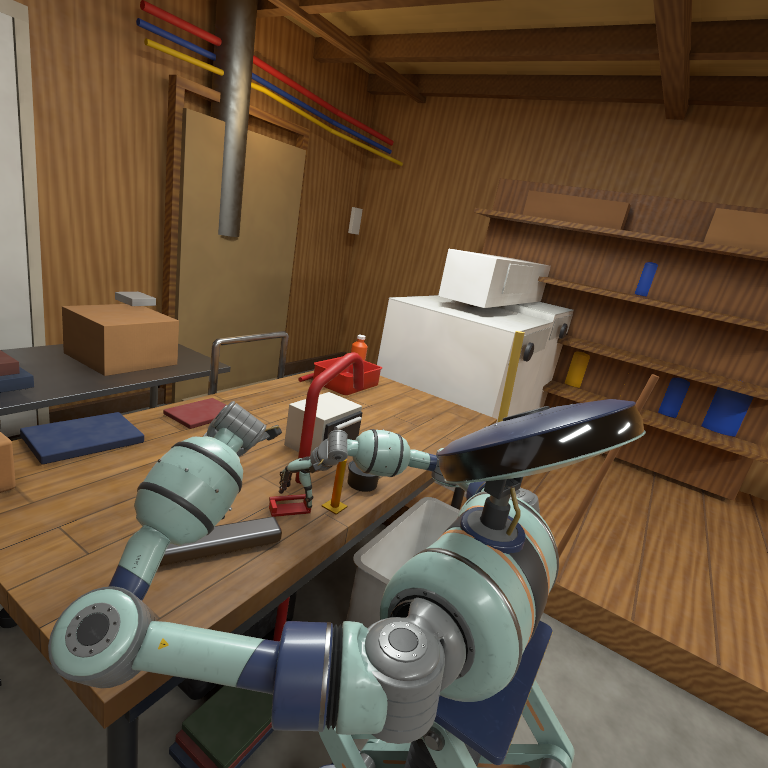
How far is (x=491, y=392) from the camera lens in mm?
2525

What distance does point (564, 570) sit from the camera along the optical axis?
2.240 metres

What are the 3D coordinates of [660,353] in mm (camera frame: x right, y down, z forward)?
(1982, -219, 3338)

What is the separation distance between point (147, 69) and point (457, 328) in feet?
8.213

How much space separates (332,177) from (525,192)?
1916 mm

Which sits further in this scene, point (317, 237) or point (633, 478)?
point (317, 237)

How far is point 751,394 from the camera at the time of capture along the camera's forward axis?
2.883m

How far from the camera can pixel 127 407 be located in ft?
10.950

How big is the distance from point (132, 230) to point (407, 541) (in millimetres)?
2679

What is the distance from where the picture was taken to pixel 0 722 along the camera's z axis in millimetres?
1378

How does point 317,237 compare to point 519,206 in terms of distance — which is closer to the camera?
point 519,206

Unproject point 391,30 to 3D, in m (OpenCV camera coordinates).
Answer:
(0.055, -2.604, 3.429)

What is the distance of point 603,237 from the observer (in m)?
3.400

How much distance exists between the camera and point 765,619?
217.3 cm

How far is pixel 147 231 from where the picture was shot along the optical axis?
319.7 cm

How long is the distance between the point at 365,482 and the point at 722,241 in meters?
2.871

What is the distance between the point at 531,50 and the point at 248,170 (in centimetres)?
210.0

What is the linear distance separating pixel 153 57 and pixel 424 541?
3295 mm

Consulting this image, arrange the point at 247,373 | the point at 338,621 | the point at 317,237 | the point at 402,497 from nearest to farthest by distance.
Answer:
the point at 402,497, the point at 338,621, the point at 247,373, the point at 317,237

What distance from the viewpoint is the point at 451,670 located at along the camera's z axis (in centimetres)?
57.0

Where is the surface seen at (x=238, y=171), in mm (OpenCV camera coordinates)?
(-1050, -1533, 3358)

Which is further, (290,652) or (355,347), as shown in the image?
(355,347)

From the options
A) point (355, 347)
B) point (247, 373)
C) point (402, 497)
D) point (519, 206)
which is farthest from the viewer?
point (247, 373)
